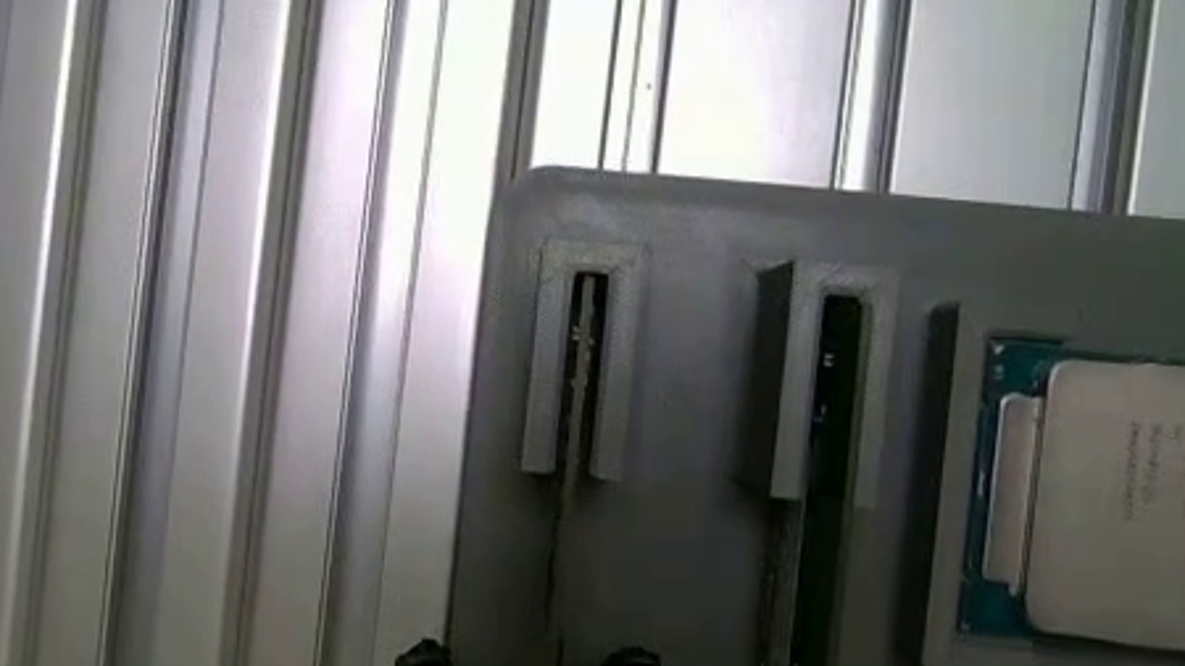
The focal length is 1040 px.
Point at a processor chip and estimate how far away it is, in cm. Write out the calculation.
Position in the image: (1159, 472)
Edge pixels: (1150, 646), (1168, 368)
Apparent span = √((1168 - 1150)² + (646 - 368)²) = 279 px
True span ≈ 4.1 cm
Depth = focal length × true span / apparent span = 1040 × 4.1 / 279 = 15.3 cm
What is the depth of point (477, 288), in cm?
18.0
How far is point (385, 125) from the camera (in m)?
0.18
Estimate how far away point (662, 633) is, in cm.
17.1
